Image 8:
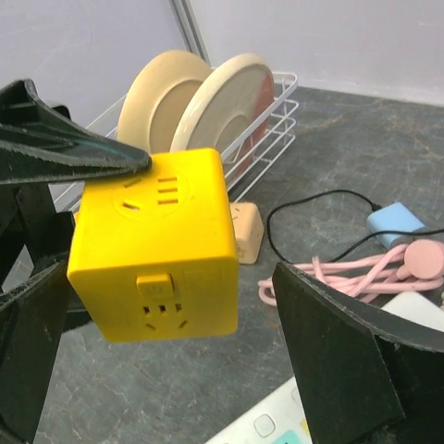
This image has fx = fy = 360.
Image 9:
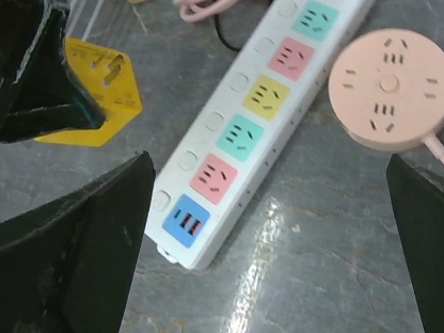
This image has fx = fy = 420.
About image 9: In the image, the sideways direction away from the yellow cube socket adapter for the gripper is right.
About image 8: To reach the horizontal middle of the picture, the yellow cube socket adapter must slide right.
